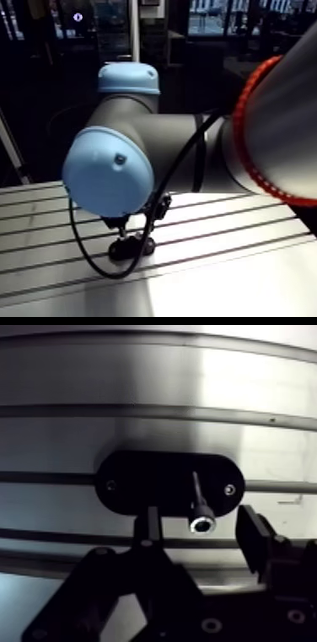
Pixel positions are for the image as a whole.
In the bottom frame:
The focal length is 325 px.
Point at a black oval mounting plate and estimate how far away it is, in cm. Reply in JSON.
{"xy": [150, 485], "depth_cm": 21.8}
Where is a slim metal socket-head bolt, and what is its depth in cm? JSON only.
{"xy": [198, 498], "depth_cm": 19.7}
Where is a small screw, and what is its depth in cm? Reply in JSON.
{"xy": [111, 483], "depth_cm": 21.8}
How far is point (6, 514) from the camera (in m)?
0.24
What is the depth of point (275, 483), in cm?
23.0
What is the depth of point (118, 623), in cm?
26.9
